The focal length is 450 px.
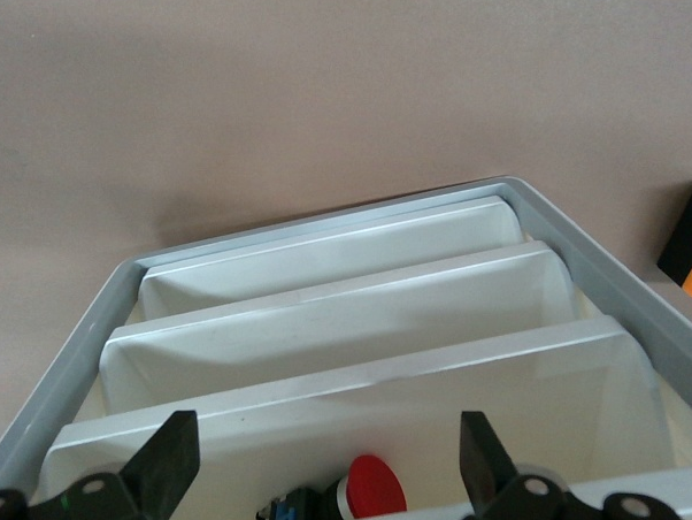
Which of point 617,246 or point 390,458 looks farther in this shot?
point 617,246

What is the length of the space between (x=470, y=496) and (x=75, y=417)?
18.9 cm

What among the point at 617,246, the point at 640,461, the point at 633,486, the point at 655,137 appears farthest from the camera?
the point at 617,246

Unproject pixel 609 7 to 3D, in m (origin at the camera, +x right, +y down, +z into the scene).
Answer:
(0.154, -0.147, 0.257)

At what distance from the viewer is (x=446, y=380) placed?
0.19 metres

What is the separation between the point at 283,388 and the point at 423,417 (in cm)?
6.4

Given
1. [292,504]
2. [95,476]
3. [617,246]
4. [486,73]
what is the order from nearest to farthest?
1. [95,476]
2. [292,504]
3. [486,73]
4. [617,246]

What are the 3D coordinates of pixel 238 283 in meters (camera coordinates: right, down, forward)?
(-0.076, 0.017, 0.318)

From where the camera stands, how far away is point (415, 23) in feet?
0.85

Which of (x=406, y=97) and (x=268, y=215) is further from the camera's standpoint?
(x=268, y=215)

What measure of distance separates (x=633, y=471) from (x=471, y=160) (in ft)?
0.66

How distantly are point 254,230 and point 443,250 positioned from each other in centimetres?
13.3

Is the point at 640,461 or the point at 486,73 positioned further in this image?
the point at 486,73

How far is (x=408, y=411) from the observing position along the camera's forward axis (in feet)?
0.64

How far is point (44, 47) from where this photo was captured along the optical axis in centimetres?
26.3

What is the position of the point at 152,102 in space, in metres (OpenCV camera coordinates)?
(-0.120, -0.097, 0.280)

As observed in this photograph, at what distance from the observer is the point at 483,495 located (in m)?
0.12

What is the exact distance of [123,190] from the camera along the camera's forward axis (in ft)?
1.01

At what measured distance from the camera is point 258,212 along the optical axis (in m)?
0.32

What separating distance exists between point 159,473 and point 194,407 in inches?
2.94

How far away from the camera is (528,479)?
0.11 m

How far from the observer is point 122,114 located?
282mm

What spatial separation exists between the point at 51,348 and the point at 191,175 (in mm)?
210
